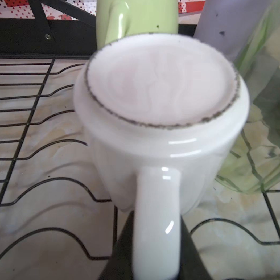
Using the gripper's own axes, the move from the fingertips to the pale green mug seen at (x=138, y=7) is 11 mm left, 96 mm up and 82 mm forward.
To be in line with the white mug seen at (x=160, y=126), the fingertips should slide 2 mm right.
